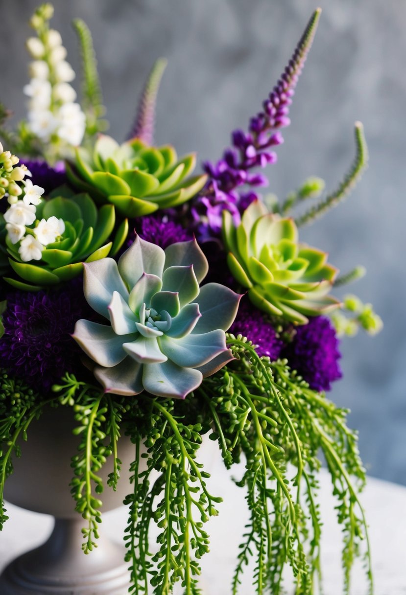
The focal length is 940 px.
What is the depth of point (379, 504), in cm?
92.7
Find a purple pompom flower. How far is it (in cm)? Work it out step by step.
Position in the image: (315, 353)
Endpoints: (311, 318), (320, 390)
Size in the image = sqrt((320 - 311)^2 + (390 - 318)^2) = 73 px
True size ≈ 5.1 cm
Distance = focal length * true size / size in the image = 940 * 5.1 / 73 = 65.7 cm
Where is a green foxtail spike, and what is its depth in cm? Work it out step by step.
Position in the image: (149, 104)
Endpoints: (140, 139), (159, 57)
Size in the image = sqrt((159 - 140)^2 + (139 - 57)^2) = 84 px
True size ≈ 7.2 cm
Distance = focal length * true size / size in the image = 940 * 7.2 / 84 = 80.6 cm
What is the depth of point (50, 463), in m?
0.608
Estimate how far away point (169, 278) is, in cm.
59.8
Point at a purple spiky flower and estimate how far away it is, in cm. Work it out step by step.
Position in the image: (250, 148)
Endpoints: (202, 239), (320, 9)
Size in the image = sqrt((320 - 202)^2 + (239 - 9)^2) = 259 px
True size ≈ 19.3 cm
Distance = focal length * true size / size in the image = 940 * 19.3 / 259 = 70.0 cm
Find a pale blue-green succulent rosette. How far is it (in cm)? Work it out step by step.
Position in the image: (155, 321)
Endpoints: (149, 392), (161, 249)
Size in the image = sqrt((161 - 149)^2 + (392 - 249)^2) = 144 px
True size ≈ 8.8 cm
Distance = focal length * true size / size in the image = 940 * 8.8 / 144 = 57.4 cm
